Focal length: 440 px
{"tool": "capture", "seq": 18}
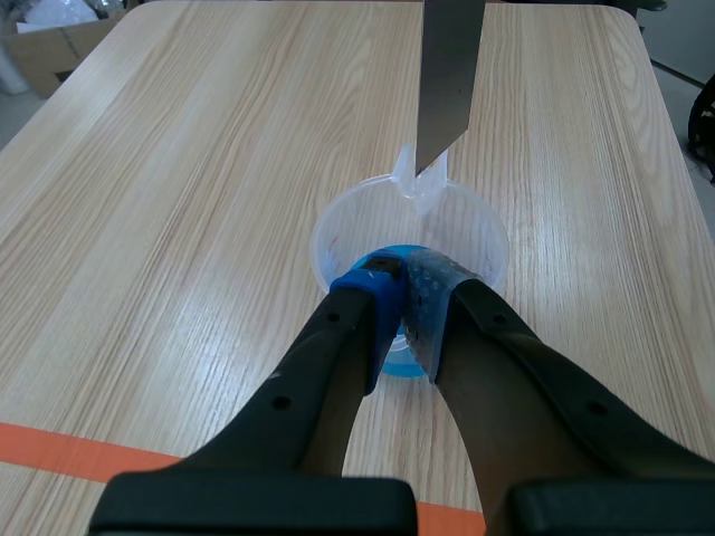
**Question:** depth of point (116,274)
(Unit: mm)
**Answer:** About 319 millimetres.

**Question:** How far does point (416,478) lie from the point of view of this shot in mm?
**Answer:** Point (416,478) sits about 229 millimetres away.

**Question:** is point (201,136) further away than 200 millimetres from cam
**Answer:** Yes

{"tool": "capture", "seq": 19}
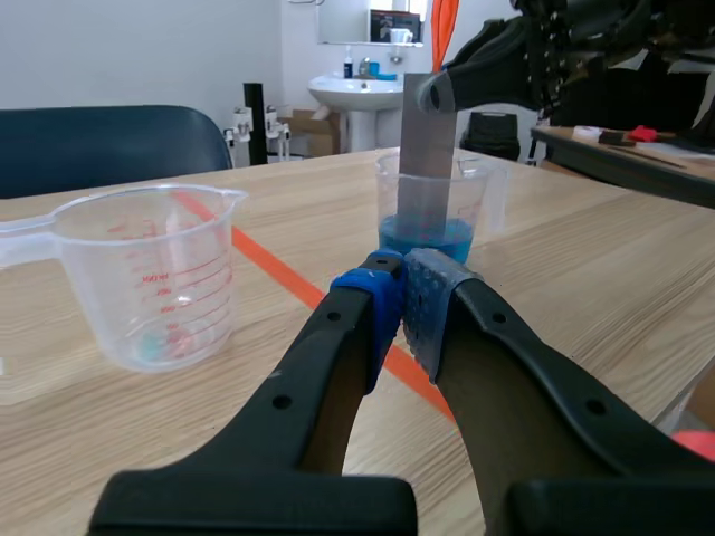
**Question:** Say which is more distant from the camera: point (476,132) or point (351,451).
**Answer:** Farther: point (476,132)

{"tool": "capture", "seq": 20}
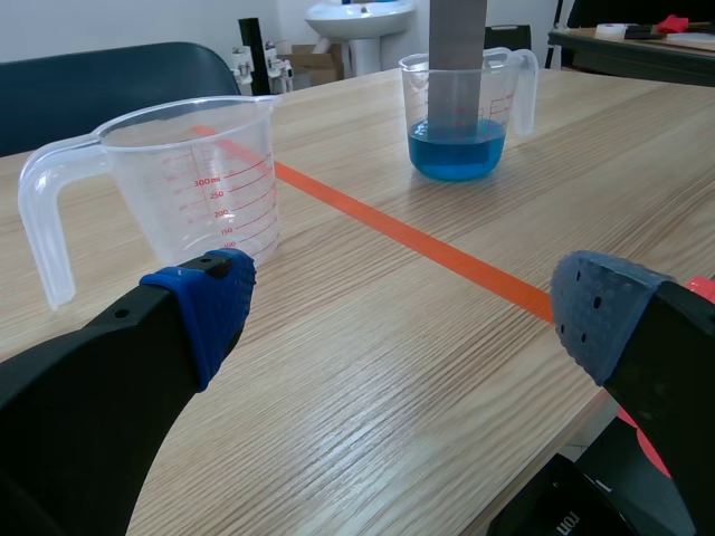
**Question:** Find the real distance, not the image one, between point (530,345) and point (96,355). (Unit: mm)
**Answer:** Around 175 millimetres, point to point.

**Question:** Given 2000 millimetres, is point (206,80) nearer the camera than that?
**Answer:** Yes

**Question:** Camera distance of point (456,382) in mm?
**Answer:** It's roughly 183 millimetres from the lens.

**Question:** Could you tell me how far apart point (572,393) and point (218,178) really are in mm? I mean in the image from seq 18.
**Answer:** approx 354 millimetres

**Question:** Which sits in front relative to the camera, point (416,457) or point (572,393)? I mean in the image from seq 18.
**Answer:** It's point (572,393).

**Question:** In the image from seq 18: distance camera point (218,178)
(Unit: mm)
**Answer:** 370 millimetres or so.

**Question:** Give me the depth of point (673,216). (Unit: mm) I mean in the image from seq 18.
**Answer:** Point (673,216) sits about 316 millimetres away.

